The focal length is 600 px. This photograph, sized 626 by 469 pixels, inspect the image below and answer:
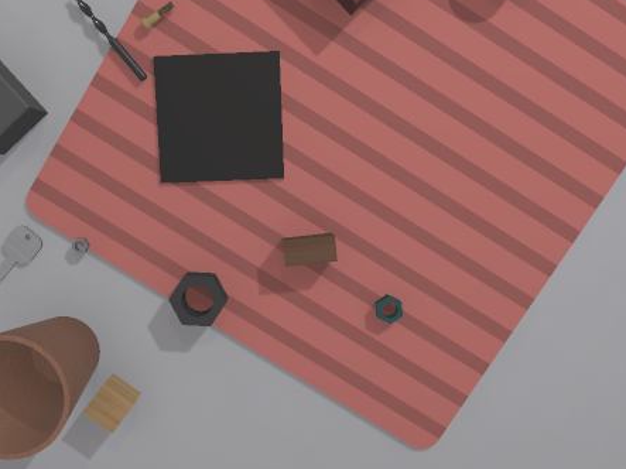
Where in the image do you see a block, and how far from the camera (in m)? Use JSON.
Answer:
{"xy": [310, 249], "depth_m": 0.378}

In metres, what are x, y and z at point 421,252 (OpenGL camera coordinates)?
(0.071, -0.012, -0.402)

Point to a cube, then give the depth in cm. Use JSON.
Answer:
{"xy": [112, 403], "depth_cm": 37.7}

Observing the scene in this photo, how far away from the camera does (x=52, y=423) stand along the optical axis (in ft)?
1.097

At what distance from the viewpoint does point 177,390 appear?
0.403 meters

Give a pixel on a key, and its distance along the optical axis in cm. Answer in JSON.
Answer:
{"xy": [19, 250], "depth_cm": 38.6}

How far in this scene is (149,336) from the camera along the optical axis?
399mm

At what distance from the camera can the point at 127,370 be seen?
15.74 inches

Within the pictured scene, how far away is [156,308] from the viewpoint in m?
0.397

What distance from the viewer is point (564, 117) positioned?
0.400 m

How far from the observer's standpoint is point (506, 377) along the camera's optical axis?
1.362 ft

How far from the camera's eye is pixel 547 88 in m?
0.397

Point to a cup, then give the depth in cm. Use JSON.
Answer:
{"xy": [19, 386], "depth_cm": 36.7}

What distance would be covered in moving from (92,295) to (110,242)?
0.039 meters

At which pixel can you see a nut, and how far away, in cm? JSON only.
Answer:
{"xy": [187, 310], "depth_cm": 38.5}

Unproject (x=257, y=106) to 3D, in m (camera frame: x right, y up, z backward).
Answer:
(-0.035, 0.082, -0.385)

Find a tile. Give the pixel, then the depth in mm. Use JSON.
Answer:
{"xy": [219, 116], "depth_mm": 384}
